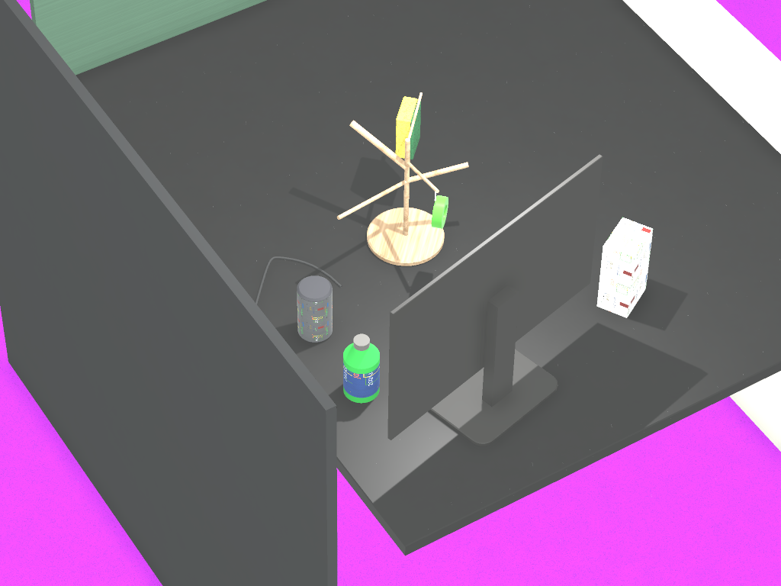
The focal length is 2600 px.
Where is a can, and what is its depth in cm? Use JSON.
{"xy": [314, 309], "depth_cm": 482.6}
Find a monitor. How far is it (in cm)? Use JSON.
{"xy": [489, 314], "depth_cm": 461.7}
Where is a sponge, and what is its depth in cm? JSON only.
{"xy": [406, 126], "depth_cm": 493.8}
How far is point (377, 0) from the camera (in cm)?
556.8
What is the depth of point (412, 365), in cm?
451.7
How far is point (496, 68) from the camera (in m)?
5.426
